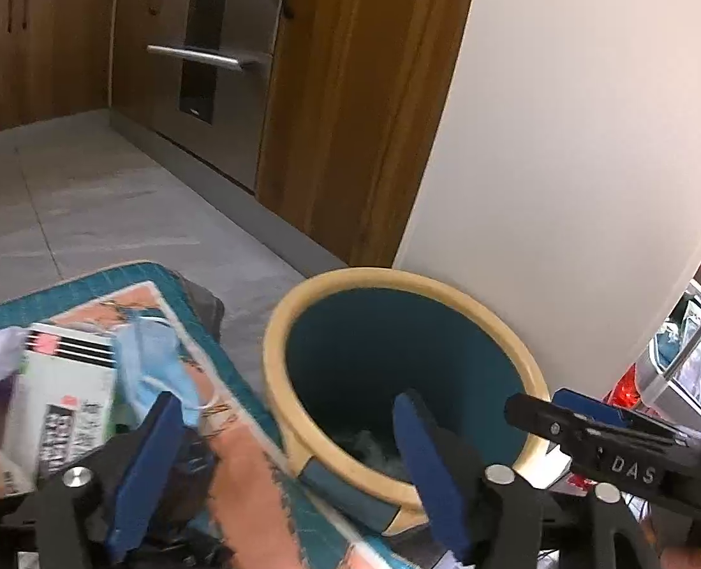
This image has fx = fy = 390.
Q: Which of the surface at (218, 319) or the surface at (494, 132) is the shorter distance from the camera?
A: the surface at (494, 132)
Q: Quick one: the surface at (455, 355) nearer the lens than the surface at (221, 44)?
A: yep
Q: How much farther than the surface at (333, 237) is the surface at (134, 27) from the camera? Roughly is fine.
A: approx. 275 millimeters
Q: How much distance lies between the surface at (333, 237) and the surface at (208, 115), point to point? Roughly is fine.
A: approx. 473 millimeters
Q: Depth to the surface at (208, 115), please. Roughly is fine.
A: approx. 848 millimeters
